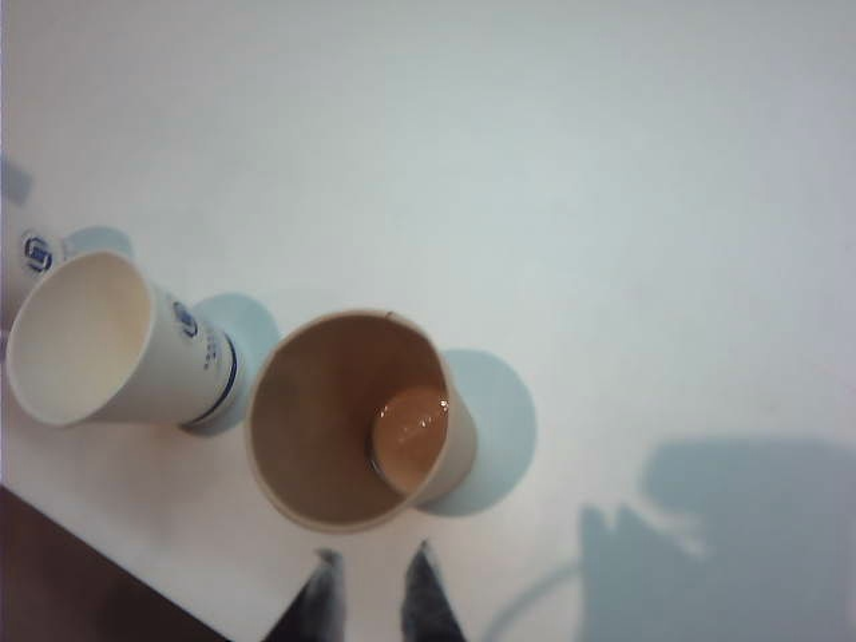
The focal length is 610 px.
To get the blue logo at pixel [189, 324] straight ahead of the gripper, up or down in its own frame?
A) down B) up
A
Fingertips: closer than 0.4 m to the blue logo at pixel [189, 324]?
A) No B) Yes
B
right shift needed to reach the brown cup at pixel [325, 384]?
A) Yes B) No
B
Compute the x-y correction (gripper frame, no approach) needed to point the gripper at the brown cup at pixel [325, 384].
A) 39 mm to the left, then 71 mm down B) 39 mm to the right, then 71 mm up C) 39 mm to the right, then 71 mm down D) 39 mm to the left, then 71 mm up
A
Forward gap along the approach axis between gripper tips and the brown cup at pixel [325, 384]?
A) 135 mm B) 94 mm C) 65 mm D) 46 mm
A
